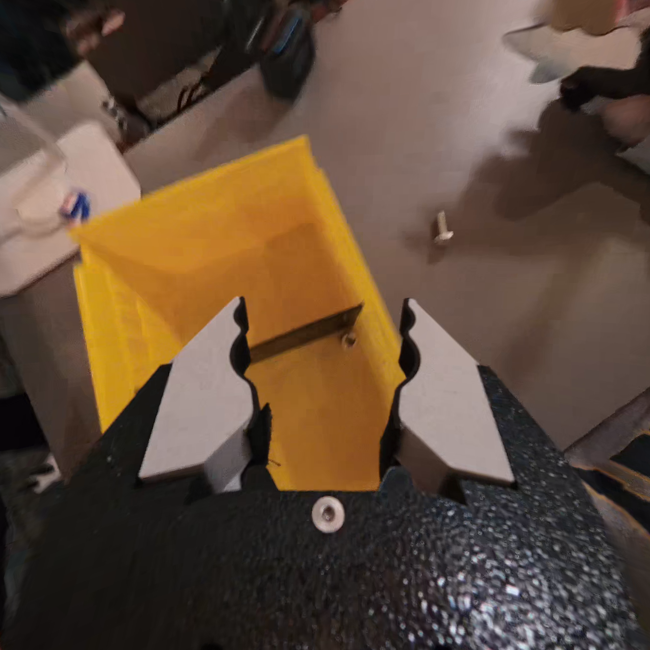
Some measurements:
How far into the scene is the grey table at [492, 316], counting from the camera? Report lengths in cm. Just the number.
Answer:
28.0
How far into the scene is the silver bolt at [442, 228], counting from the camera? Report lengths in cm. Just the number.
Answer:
29.2
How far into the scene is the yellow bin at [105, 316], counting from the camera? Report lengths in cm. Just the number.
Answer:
22.3
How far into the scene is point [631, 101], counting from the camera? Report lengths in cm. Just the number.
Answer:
25.7
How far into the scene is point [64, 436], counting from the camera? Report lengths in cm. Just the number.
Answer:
30.0
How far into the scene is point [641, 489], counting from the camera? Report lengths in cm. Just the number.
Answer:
23.8
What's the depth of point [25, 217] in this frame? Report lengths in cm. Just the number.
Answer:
34.5
